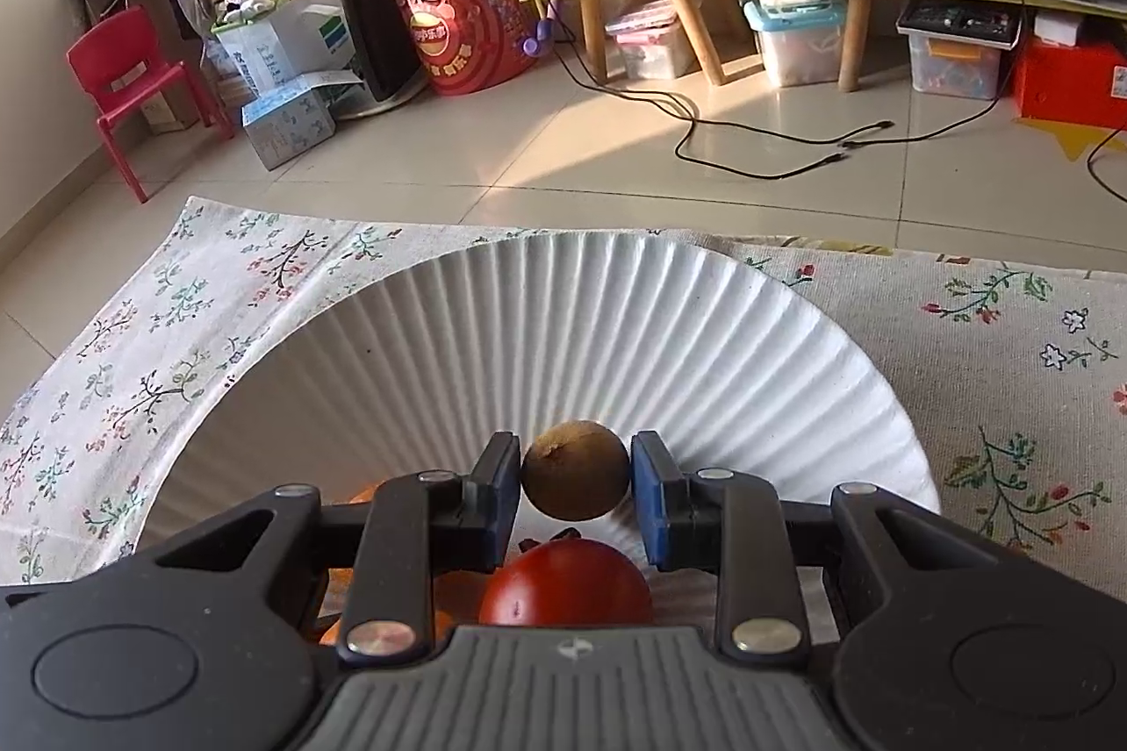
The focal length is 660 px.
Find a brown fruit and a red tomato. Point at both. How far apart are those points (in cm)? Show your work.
Brown fruit: at (575, 473), depth ~ 13.8 cm
Red tomato: at (565, 580), depth ~ 12.3 cm
Difference across the image ~ 1.9 cm
Depth difference = 13.8 - 12.3 = 1.5 cm
Distance = sqrt(difference across the image**2 + depth difference**2) = sqrt(1.9**2 + 1.5**2) = 2.4 cm
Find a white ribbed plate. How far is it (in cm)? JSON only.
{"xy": [628, 334], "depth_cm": 18.4}
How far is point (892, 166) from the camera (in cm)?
76.6
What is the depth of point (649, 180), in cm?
88.1
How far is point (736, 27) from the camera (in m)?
1.02
